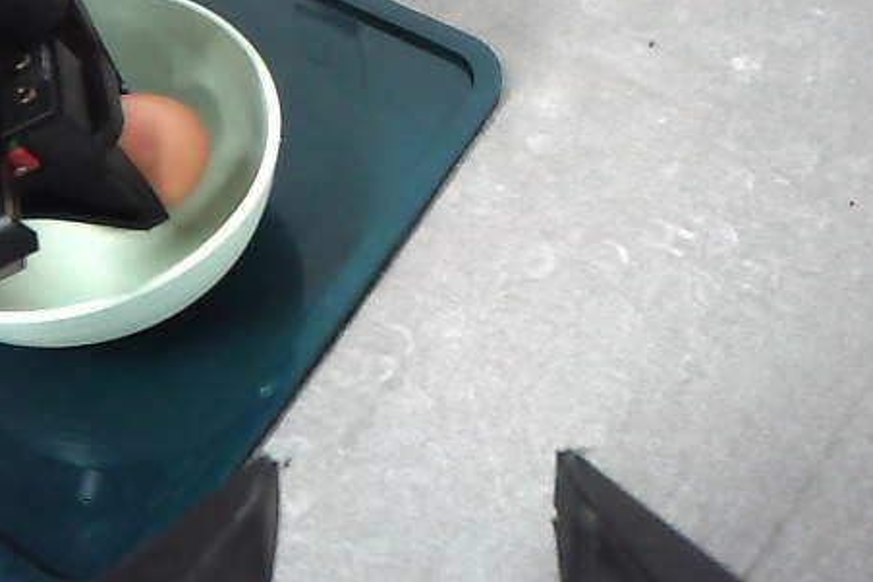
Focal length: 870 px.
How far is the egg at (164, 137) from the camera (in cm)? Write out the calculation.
Physical size ≈ 3.5 cm
Edges: (130, 93), (198, 180)
Apparent size = √((198 - 130)² + (180 - 93)²) = 110 px
Distance = focal length × physical size / apparent size = 870 × 3.5 / 110 = 27.7 cm
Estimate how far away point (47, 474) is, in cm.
27.4
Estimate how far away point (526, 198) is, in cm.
34.1
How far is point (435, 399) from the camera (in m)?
0.296
